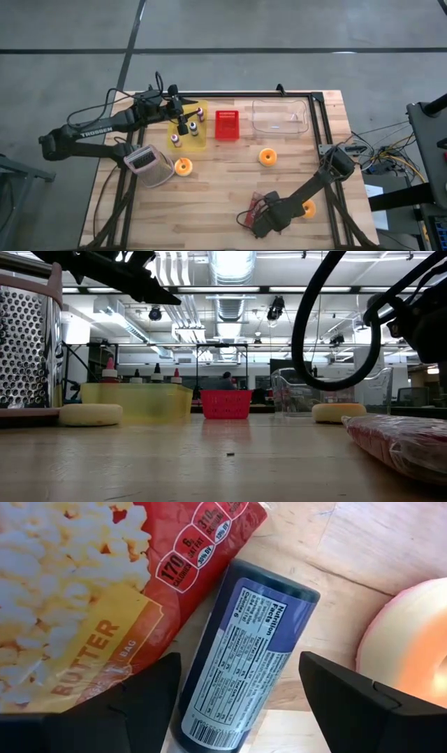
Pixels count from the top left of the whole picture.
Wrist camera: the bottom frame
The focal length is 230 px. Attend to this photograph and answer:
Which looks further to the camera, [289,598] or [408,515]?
[408,515]

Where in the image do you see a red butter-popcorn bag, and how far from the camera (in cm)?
(101, 583), 7.7 cm

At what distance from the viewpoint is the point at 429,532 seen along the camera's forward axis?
0.375ft

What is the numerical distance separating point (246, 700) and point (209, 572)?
0.163ft

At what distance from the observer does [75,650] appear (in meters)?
0.084

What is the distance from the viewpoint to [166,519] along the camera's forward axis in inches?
2.93

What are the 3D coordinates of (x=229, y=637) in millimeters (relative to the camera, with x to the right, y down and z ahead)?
(2, 3, 79)

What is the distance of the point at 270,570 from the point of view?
0.321ft

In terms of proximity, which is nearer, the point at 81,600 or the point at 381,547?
the point at 81,600

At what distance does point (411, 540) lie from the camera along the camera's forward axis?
11.3cm

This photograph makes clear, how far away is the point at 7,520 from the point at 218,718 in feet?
0.288

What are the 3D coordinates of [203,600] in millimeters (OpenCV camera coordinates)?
(-8, -11, 96)

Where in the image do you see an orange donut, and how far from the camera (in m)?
(414,648), 0.110 m

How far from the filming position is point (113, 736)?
54 millimetres

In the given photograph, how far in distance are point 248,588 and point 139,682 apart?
4.6cm

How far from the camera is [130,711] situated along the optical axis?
6.1 centimetres

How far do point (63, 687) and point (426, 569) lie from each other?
18.2 cm

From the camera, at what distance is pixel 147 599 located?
0.085m

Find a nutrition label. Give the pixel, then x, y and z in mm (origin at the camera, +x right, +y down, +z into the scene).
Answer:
(241, 662), at (6, 12, 80)
